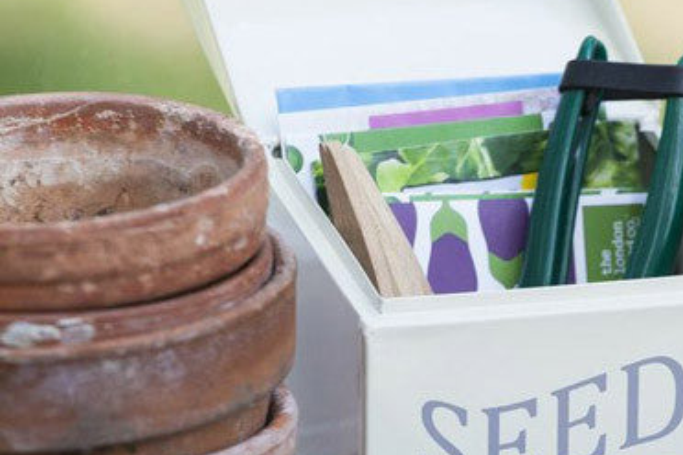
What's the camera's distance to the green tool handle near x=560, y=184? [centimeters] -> 114.9 cm
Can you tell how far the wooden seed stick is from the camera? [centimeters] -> 111.2 cm
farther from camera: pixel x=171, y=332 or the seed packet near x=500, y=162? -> the seed packet near x=500, y=162
